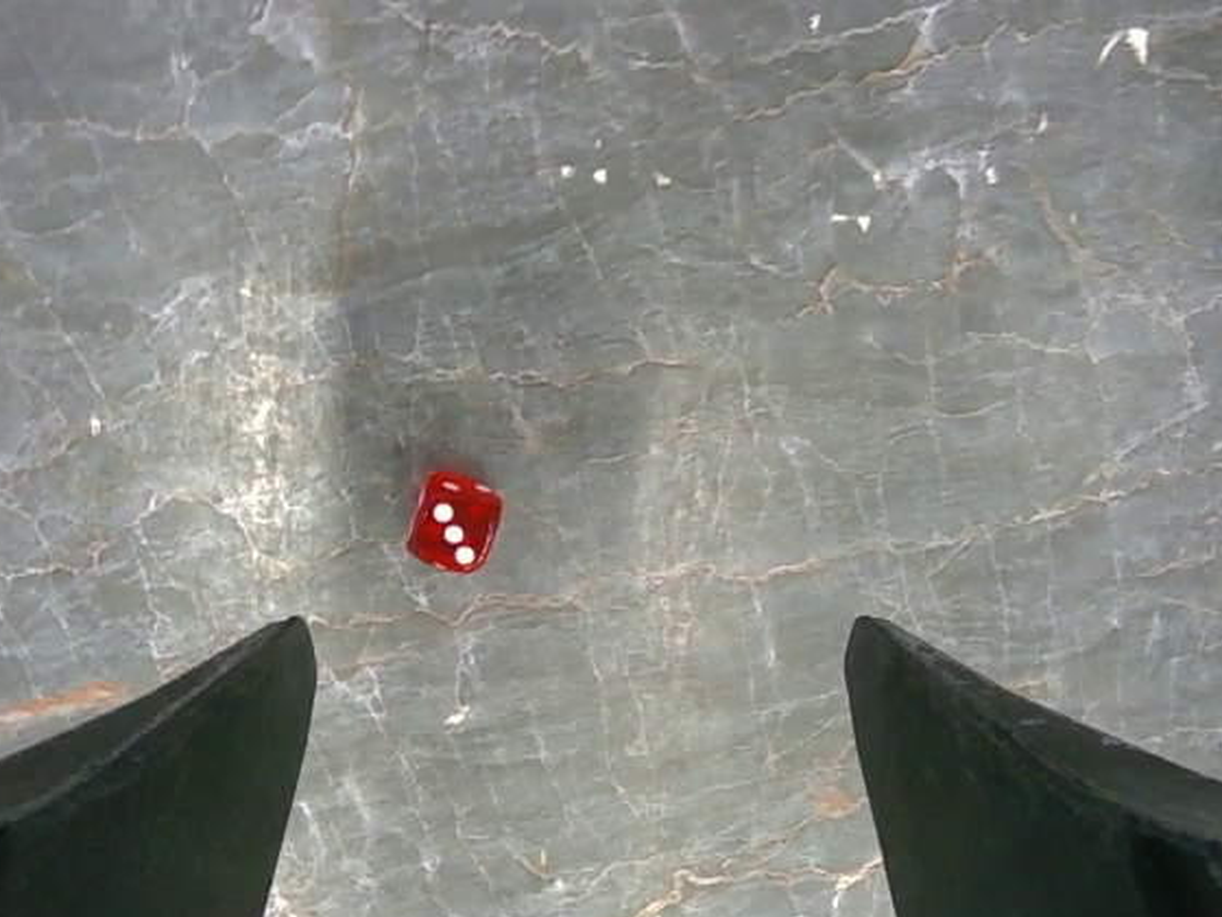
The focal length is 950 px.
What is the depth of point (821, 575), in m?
0.238
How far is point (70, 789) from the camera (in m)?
0.084
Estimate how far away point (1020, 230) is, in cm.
21.8
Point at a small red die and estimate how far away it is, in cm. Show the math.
Location: (457, 511)
Edge pixels: (440, 568), (469, 479)
Apparent size = √((469 − 440)² + (568 − 479)²) = 94 px
Physical size ≈ 2.0 cm
Distance = focal length × physical size / apparent size = 950 × 2.0 / 94 = 20.2 cm
